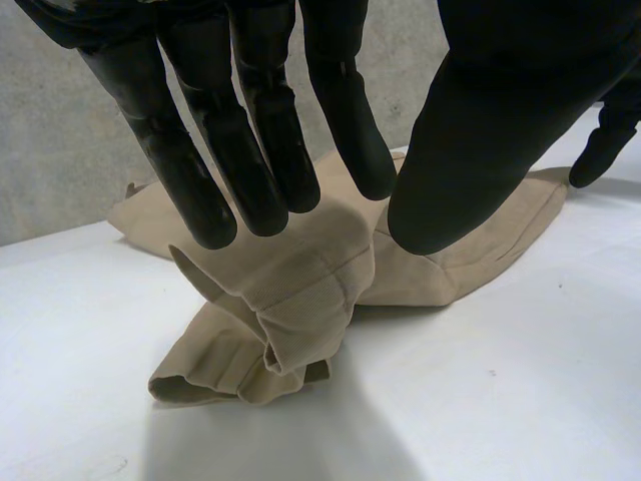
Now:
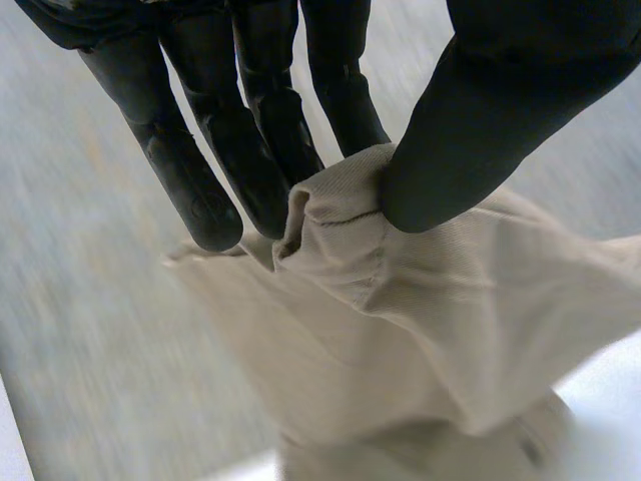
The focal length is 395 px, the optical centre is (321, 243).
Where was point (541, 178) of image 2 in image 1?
out of view
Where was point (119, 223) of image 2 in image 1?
out of view
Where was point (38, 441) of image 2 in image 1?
out of view
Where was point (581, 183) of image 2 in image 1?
out of view
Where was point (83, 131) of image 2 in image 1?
out of view
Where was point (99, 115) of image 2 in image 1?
out of view
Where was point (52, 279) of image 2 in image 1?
out of view
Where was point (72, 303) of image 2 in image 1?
out of view
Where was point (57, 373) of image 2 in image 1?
out of view
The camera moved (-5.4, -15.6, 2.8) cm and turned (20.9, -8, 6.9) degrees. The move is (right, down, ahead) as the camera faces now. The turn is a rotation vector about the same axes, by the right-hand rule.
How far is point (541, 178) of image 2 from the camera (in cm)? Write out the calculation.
In image 1: out of view, so can't triangulate
Depth by eye ≈ 82.1 cm
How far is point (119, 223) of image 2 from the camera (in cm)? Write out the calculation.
In image 1: out of view, so can't triangulate
Depth by eye ≈ 65.0 cm
